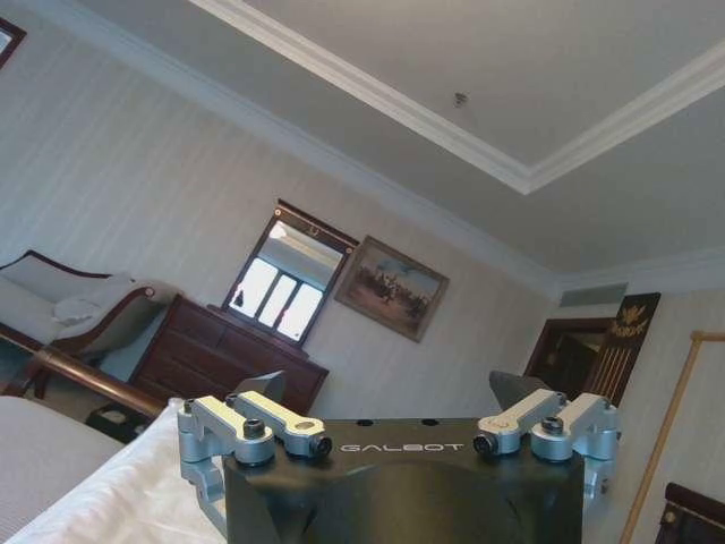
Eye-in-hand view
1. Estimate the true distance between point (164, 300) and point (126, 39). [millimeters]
~2156 millimeters
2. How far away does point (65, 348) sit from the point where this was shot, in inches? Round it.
~102 inches
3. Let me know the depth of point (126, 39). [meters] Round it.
~3.43 meters
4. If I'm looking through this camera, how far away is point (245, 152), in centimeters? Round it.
~363 centimeters
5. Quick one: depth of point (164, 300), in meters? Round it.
~2.87 meters
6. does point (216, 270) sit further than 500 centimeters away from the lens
no
